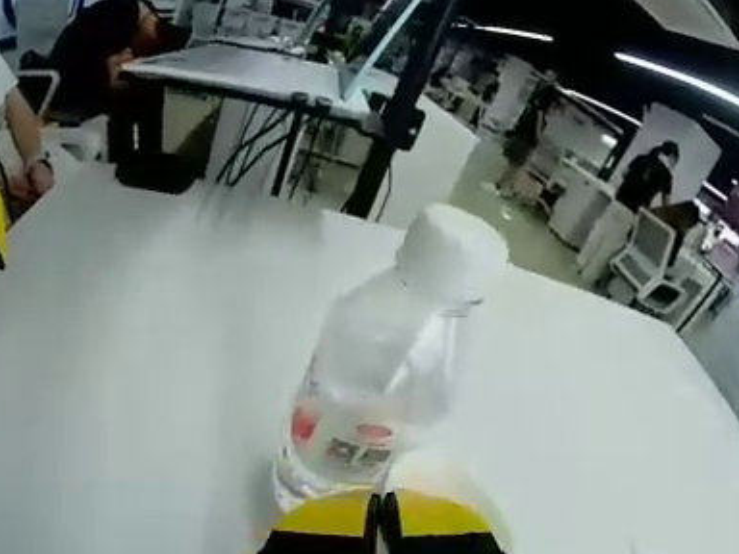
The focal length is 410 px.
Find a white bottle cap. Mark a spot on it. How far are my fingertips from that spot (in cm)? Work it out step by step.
Where the fingertips would meet: at (412, 479), depth ~ 12.8 cm
White bottle cap: at (451, 254), depth ~ 11.6 cm
Ahead = object depth - fingertip depth = 11.6 - 12.8 = -1.2 cm
Right of the fingertips ~ 1.0 cm
Down from the fingertips ~ -7.2 cm
Total distance = sqrt(ahead**2 + right**2 + down**2) = sqrt((-1.2)**2 + 1.0**2 + (-7.2)**2) = 7.4 cm
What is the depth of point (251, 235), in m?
0.40
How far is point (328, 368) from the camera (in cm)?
14.4
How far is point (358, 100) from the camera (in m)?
0.38
